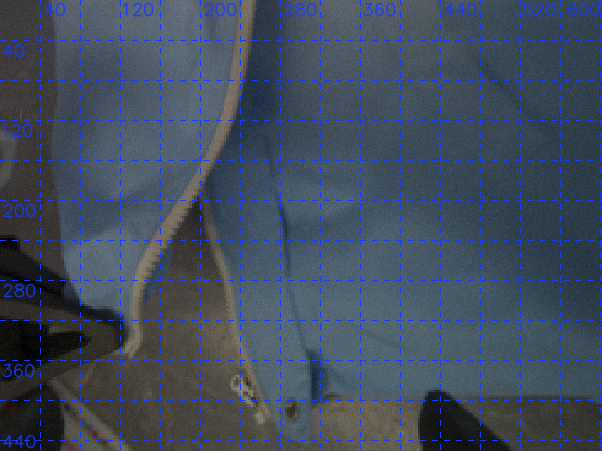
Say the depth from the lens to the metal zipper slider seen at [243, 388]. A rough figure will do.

Around 29 centimetres

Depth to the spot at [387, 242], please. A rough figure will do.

Around 22 centimetres

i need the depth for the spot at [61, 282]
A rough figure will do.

Around 19 centimetres

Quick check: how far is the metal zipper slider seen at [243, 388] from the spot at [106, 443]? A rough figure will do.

Around 17 centimetres

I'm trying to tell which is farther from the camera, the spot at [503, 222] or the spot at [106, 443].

The spot at [106, 443]

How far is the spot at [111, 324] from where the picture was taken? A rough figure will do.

Around 18 centimetres

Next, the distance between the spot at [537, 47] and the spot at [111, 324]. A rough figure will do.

Around 25 centimetres

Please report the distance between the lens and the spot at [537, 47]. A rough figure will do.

Around 20 centimetres

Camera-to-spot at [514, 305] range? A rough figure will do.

Around 19 centimetres

